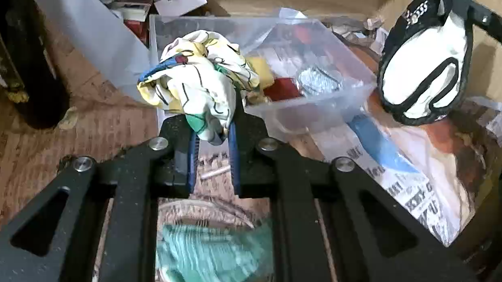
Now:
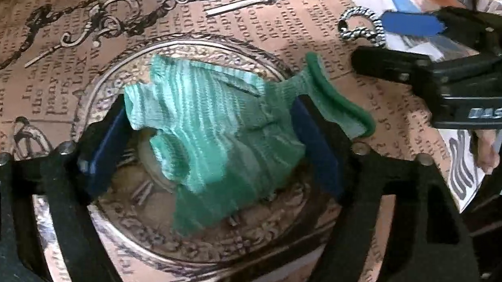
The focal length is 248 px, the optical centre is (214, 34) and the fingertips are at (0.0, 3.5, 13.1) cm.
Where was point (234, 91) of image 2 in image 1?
[212, 246]
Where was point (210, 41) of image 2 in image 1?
[203, 201]
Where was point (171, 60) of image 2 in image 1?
[173, 228]
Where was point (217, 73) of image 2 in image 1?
[204, 234]
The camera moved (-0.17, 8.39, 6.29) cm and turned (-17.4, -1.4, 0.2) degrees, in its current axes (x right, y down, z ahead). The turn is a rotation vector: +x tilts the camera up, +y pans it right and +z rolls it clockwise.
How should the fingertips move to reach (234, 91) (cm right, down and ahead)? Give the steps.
In image 1: (212, 246)
Lens distortion: too large to triangulate
Depth ≈ 10.5 cm
Right of the camera = (x − centre x) × depth ÷ focal length = (234 − 214) × 10.5 ÷ 248 = 0.8 cm
Down from the camera = (y − centre y) × depth ÷ focal length = (91 − 34) × 10.5 ÷ 248 = 2.4 cm
From the fingertips = (right, down, depth) − fingertips = (0.8, 2.4, 10.5) − (0.0, 3.5, 13.1) = (0.8, -1.1, -2.6) cm
Is that point where the fingertips would close? maybe
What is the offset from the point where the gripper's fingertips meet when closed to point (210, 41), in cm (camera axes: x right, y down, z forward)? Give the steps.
In image 1: (203, 201)
Lens distortion: too large to triangulate
Depth ≈ 16.1 cm
Right of the camera = (x − centre x) × depth ÷ focal length = (210 − 214) × 16.1 ÷ 248 = -0.3 cm
Down from the camera = (y − centre y) × depth ÷ focal length = (41 − 34) × 16.1 ÷ 248 = 0.5 cm
From the fingertips = (right, down, depth) − fingertips = (-0.3, 0.5, 16.1) − (0.0, 3.5, 13.1) = (-0.3, -3.0, 3.0) cm
Is that point where the fingertips would close? no
